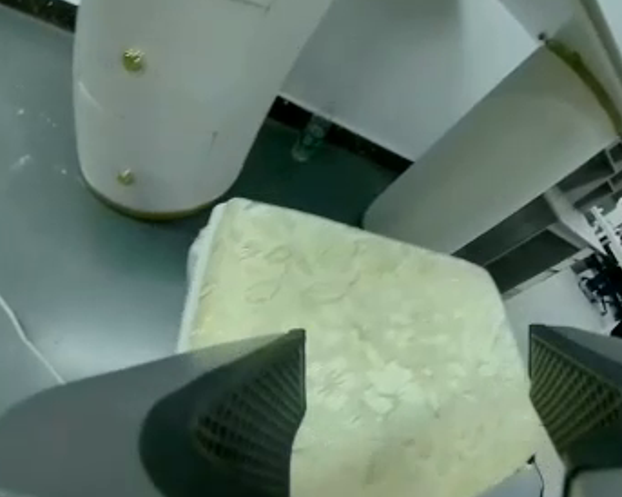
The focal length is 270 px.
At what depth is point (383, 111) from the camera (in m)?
0.860

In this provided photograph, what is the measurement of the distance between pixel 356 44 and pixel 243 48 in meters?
0.523

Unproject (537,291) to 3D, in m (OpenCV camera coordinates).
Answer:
(1.907, 0.470, 1.856)

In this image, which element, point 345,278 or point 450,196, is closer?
point 345,278

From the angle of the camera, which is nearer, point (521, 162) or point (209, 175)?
point (521, 162)

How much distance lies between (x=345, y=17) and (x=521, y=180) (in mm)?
644

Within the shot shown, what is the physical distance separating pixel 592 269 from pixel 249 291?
460.8 cm

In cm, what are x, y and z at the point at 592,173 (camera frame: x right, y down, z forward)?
(152.0, -36.9, 93.7)

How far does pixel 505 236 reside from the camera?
0.982 metres

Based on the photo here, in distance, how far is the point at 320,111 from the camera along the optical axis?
84.0 centimetres

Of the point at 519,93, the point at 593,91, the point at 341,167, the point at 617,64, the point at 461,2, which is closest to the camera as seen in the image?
the point at 617,64

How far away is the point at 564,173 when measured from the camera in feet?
1.306

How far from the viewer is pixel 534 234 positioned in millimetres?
855

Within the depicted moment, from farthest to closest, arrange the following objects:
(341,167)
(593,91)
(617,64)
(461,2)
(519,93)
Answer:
1. (341,167)
2. (461,2)
3. (519,93)
4. (593,91)
5. (617,64)

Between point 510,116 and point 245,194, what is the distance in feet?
2.195

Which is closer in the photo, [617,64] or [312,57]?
[617,64]

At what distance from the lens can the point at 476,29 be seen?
0.551 metres

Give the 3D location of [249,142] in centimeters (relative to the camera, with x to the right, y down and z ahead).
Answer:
(-14.6, -22.9, 60.8)

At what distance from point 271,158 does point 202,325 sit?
725 mm

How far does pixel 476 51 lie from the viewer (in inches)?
24.03

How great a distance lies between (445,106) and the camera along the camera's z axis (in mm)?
808

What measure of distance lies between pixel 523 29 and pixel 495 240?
87.3 cm

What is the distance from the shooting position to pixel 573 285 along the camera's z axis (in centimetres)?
241.1
